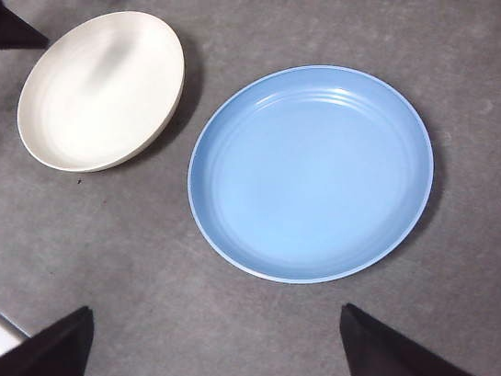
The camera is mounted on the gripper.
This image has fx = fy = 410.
Input: The blue plate at column 312, row 175, left of the hand or right of it?
Output: right
Input: How far forward, along the gripper's axis, is the blue plate at column 312, row 175 from the tips of the jaws? Answer in cm. Just the number.
Output: 24.8
